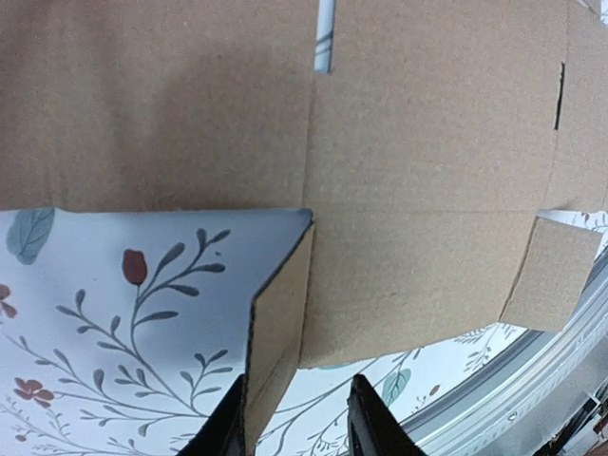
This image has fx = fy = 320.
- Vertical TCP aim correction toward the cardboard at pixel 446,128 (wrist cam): up
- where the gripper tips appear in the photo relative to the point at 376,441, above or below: above
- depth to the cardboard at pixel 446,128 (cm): 9.0
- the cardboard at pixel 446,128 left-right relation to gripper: right
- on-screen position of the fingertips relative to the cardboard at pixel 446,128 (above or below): below
